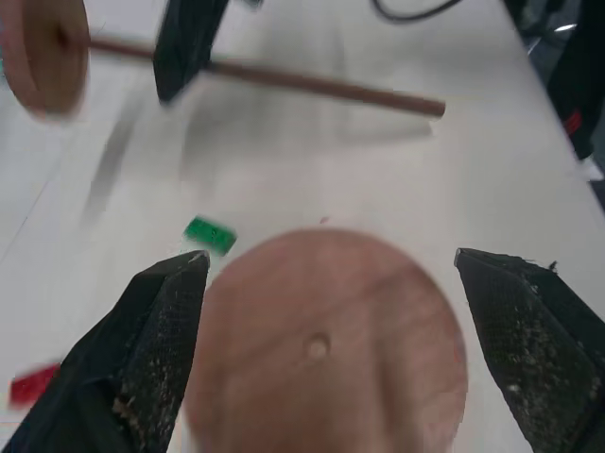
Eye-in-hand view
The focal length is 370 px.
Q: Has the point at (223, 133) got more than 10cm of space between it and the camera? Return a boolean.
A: true
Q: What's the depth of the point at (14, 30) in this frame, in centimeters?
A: 18cm
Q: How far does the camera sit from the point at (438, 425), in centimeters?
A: 16cm
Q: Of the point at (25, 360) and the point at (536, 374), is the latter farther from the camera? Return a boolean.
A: false
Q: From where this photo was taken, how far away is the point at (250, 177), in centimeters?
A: 27cm
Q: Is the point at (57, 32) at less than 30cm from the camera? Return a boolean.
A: true
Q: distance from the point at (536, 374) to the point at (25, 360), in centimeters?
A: 26cm
